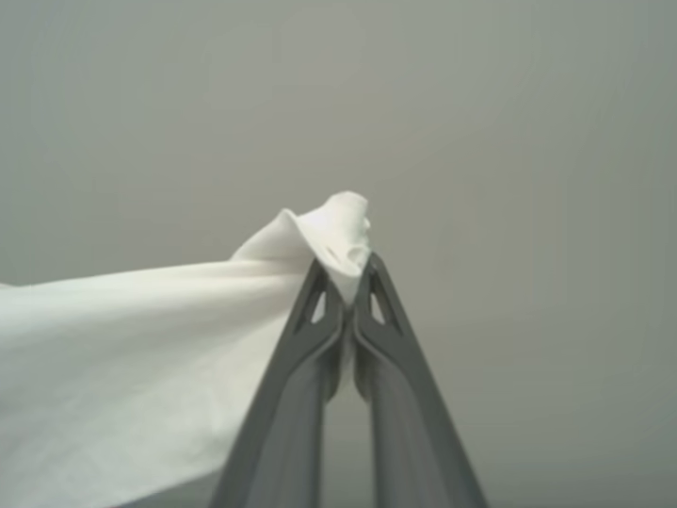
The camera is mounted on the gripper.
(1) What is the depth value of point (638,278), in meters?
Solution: 0.458 m
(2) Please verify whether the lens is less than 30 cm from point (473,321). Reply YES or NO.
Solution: NO
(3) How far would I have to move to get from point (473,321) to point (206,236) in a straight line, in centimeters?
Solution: 31.3 cm
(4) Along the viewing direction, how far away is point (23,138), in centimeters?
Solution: 50.5 cm
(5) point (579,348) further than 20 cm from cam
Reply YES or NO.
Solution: YES
